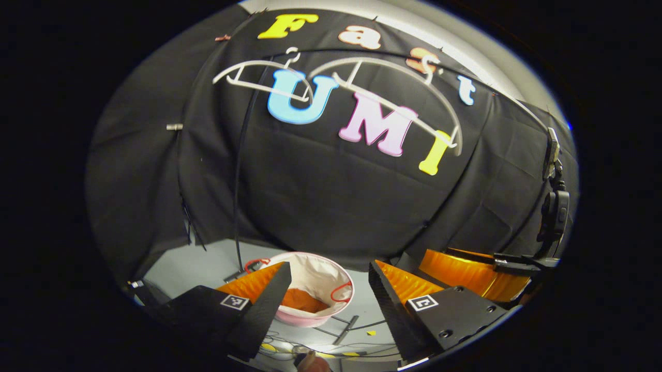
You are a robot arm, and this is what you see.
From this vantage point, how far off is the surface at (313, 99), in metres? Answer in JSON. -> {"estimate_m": 0.678}
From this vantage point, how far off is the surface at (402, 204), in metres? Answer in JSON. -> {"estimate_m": 0.946}
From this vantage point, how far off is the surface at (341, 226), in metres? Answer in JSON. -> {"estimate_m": 1.025}
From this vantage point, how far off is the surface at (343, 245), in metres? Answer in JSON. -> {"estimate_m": 1.122}
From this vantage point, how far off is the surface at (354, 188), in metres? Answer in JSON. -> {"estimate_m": 0.894}
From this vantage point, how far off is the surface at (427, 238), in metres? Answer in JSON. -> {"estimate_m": 1.010}
